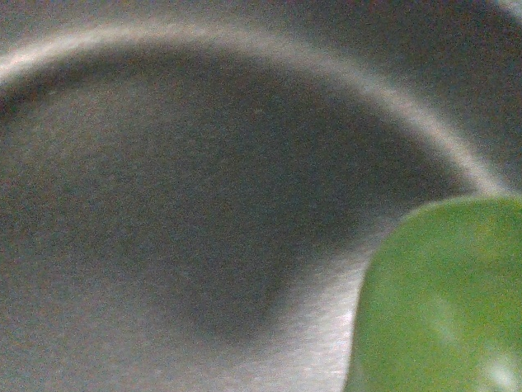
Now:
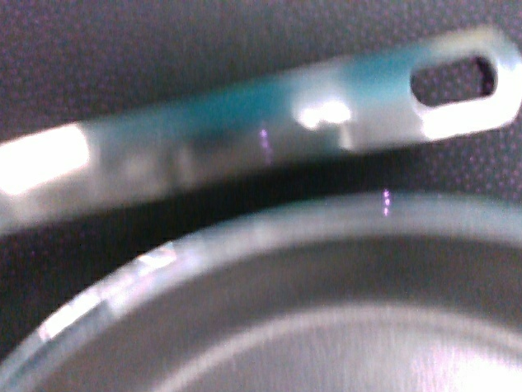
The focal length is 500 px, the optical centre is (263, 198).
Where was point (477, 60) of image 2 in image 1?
out of view
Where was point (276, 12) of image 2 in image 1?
out of view
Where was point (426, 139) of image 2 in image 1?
out of view
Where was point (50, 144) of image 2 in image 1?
out of view
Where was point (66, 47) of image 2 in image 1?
out of view
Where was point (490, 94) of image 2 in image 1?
out of view
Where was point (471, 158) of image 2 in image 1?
out of view
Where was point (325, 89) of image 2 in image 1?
out of view
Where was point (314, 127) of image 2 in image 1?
out of view
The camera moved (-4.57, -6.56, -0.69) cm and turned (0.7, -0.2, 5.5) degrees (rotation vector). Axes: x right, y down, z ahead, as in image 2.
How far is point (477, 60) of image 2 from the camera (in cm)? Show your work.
Same point in image 1: out of view, so can't triangulate
Depth by eye ≈ 13.5 cm
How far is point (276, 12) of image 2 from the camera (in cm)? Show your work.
Same point in image 1: out of view, so can't triangulate
Depth by eye ≈ 13.7 cm
